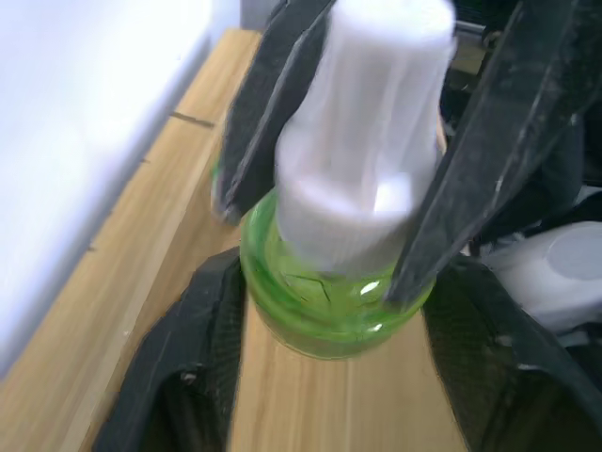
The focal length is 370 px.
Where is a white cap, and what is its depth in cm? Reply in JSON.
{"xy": [356, 150], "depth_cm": 5.2}
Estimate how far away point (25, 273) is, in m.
0.210
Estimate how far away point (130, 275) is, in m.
0.252
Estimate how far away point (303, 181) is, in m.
0.056
